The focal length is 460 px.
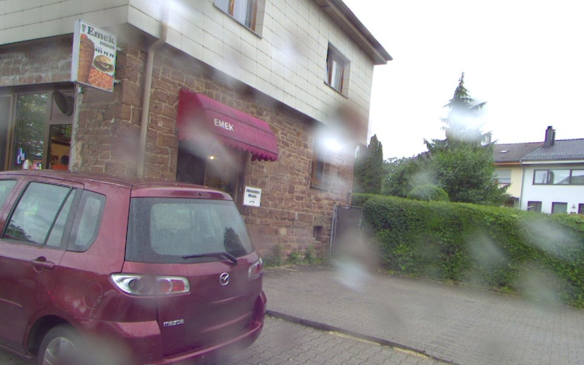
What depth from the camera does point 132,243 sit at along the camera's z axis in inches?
113

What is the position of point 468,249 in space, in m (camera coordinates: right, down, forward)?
(4.59, 1.67, 11.79)

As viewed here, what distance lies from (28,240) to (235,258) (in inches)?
64.8

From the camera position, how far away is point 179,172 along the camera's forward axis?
903 cm

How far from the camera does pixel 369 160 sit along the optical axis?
39853mm

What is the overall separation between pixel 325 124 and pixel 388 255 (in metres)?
3.93

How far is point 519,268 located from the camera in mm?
11127

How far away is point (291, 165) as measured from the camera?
12.1 meters

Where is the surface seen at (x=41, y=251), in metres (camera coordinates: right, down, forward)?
(-1.64, 0.44, 3.08)

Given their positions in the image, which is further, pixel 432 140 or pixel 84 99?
pixel 432 140

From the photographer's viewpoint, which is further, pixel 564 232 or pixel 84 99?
pixel 564 232

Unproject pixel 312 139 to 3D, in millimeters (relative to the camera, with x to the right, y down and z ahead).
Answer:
(571, -1140, 13019)

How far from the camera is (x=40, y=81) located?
8878 millimetres

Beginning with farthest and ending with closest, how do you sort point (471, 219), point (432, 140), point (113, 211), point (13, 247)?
point (432, 140) > point (471, 219) > point (13, 247) > point (113, 211)

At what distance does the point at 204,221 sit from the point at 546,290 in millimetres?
9890

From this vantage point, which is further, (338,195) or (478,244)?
(338,195)

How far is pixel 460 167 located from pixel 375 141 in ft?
72.3

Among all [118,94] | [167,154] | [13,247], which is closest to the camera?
[13,247]

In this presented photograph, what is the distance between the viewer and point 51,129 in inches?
356

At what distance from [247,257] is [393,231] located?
978cm

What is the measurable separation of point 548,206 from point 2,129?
3958 cm

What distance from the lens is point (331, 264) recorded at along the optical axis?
13.5 m

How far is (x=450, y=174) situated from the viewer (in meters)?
18.1
